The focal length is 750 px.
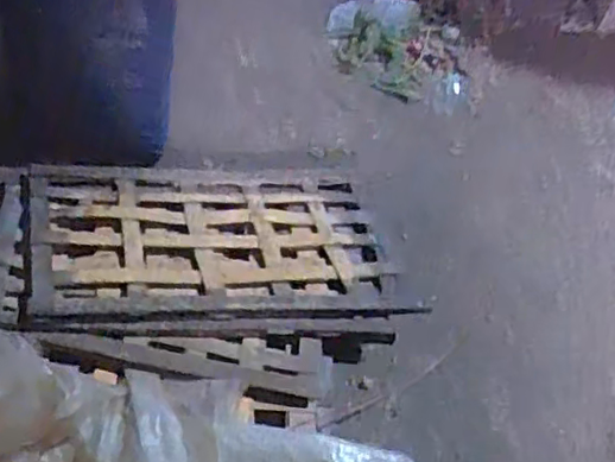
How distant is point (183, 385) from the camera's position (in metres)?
0.869

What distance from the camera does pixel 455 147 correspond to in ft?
4.399

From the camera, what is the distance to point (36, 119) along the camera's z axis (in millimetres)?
1320

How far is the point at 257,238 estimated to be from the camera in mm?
1083

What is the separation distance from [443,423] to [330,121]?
57.3 cm

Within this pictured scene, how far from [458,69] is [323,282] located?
670 millimetres

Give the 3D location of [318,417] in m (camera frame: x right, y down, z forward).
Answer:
(0.012, 0.227, 0.915)

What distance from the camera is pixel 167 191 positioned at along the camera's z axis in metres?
1.120

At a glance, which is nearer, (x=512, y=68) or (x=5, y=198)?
(x=5, y=198)

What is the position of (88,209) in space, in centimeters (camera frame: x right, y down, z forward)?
(-31.6, -3.1, 104.8)

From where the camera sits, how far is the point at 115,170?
111.5cm

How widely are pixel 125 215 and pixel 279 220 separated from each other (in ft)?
0.760

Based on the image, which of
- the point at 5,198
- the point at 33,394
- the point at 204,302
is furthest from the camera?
the point at 5,198

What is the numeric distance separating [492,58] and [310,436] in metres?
0.978

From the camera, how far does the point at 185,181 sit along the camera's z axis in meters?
1.151

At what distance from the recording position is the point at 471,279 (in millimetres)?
1174

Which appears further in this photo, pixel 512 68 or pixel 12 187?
pixel 512 68

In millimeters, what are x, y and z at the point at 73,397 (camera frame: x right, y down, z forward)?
(-234, 166, 718)

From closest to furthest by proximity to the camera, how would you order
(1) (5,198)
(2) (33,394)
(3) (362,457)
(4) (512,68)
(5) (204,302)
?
(2) (33,394)
(3) (362,457)
(5) (204,302)
(1) (5,198)
(4) (512,68)

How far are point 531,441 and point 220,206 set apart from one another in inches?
20.82

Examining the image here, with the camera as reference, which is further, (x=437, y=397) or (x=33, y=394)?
(x=437, y=397)

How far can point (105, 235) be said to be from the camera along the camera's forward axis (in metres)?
1.012

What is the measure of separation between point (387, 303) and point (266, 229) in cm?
21.0
